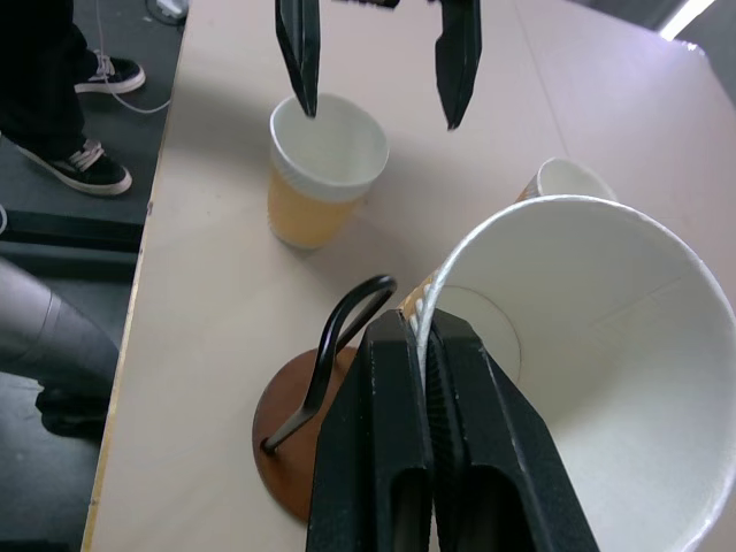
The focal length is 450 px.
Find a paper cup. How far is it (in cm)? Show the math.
Location: (328, 158)
Endpoints: (326, 241), (330, 94)
Apparent size = √((330 − 326)² + (241 − 94)²) = 147 px
Real size ≈ 9.7 cm
Depth = focal length × real size / apparent size = 450 × 9.7 / 147 = 29.7 cm
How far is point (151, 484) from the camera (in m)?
0.23
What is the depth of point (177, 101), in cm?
35.4
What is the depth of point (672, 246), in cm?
9.2
